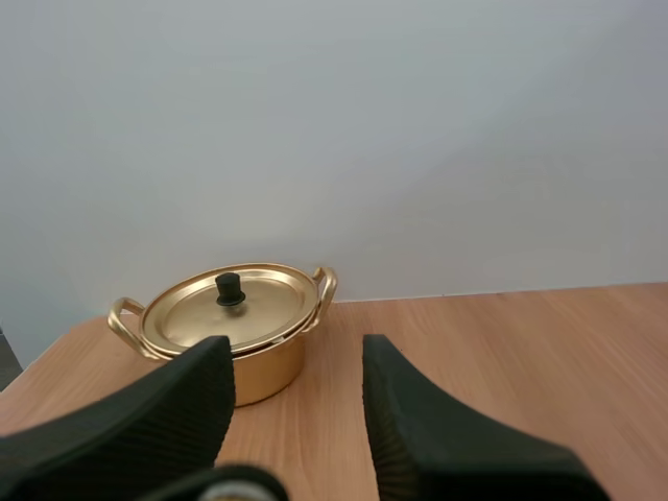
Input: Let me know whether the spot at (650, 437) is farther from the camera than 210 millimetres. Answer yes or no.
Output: yes
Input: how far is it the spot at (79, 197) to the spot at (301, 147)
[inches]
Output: Around 10.5 inches, point to point.
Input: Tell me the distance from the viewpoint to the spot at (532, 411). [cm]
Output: Around 33.9 centimetres.
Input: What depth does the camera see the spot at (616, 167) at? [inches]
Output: 18.2 inches or so.
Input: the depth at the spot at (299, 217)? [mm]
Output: The depth is 481 millimetres.
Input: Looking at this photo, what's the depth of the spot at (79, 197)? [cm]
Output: 46.8 centimetres from the camera.
